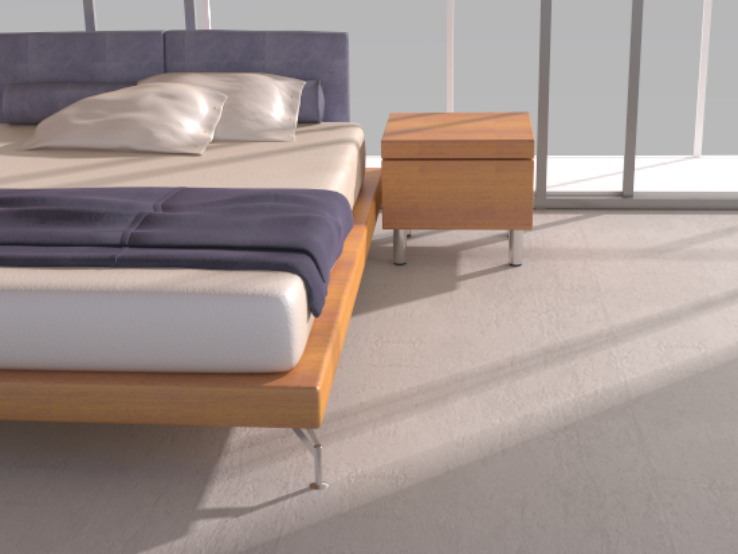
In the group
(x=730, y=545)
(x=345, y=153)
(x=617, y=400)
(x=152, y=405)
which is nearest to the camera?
(x=730, y=545)

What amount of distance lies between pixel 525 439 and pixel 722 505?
62 cm

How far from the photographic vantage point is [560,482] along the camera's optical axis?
11.0ft

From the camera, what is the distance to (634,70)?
5.68m

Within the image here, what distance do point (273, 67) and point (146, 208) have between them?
1642mm

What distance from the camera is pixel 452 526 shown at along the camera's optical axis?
10.3ft

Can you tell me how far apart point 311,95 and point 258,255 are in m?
1.87

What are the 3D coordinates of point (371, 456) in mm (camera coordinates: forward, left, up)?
(3515, -5, -529)

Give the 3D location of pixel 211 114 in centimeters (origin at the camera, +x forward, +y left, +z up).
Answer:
(497, 66, 68)

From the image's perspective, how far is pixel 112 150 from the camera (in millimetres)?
4829

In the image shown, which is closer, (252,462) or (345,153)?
(252,462)

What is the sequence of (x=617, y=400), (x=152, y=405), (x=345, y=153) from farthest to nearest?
(x=345, y=153)
(x=617, y=400)
(x=152, y=405)

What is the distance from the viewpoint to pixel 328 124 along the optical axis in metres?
5.23

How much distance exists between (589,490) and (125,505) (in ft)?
4.20

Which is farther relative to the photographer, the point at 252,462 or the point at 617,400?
the point at 617,400

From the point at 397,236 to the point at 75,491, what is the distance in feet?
7.05

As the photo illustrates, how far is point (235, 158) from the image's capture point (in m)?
4.65

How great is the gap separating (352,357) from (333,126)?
1336 mm

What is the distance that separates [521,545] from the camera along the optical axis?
120 inches

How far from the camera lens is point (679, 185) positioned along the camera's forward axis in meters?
6.00

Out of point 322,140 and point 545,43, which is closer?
point 322,140

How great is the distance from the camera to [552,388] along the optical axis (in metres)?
3.95

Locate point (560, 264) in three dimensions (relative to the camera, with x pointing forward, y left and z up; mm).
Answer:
(5119, -814, 52)
